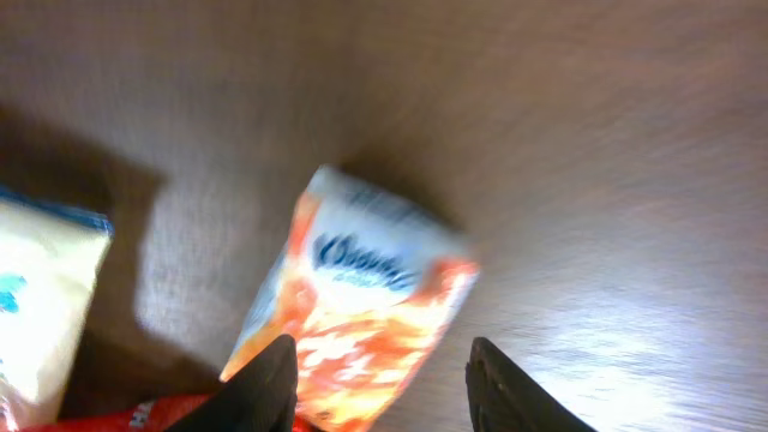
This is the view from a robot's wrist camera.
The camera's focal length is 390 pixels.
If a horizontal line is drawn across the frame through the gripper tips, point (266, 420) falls below it.
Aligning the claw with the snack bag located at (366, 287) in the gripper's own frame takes 0.1in left and 0.4in up.
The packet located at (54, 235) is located 4.5in from the end effector's fingertips.
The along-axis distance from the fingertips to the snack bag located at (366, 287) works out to 0.5in.
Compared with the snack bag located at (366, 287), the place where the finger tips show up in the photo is lower.
